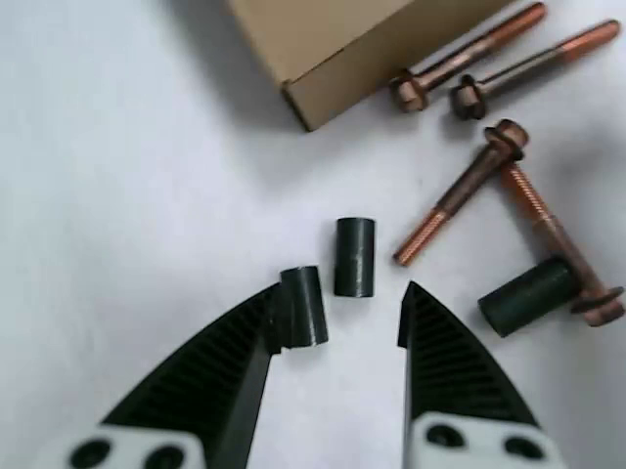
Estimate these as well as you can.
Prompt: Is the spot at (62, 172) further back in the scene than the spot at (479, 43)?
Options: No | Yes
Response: Yes

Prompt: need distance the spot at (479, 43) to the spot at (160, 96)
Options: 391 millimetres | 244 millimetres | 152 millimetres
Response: 152 millimetres

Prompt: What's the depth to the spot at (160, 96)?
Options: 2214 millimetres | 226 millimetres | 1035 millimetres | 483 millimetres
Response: 226 millimetres

